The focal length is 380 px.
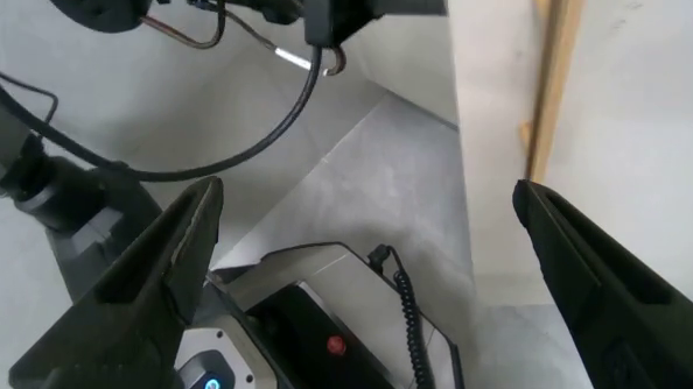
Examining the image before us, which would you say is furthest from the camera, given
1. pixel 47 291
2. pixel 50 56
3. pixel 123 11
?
pixel 47 291

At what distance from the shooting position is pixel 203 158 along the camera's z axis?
79.2 cm

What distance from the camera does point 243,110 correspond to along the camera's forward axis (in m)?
0.776

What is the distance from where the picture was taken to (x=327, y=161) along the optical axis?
1.033m

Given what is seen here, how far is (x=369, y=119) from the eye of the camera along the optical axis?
104.4 centimetres

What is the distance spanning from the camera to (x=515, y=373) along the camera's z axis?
67.1 centimetres

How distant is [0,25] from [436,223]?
2.638 feet

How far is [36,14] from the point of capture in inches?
19.70

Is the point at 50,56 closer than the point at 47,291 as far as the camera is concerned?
Yes

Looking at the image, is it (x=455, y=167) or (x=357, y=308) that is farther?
(x=455, y=167)

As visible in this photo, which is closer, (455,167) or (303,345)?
(303,345)

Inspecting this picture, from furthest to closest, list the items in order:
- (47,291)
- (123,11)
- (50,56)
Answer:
(47,291)
(50,56)
(123,11)

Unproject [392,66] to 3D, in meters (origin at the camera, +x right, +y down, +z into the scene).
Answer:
(0.094, -0.256, 0.763)

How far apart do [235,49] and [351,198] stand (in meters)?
0.456

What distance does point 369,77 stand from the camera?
876 millimetres

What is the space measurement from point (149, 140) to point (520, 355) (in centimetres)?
78.1

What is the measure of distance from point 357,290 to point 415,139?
1.629 ft

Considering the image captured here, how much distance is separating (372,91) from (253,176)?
0.370 meters

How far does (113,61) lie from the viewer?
586mm

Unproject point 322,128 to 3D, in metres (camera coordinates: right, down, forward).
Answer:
(-0.057, -0.164, 0.945)

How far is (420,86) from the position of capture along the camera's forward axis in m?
0.744

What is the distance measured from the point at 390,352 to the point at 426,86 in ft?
1.583

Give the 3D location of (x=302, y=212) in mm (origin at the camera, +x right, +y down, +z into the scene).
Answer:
(-116, 49, 1027)
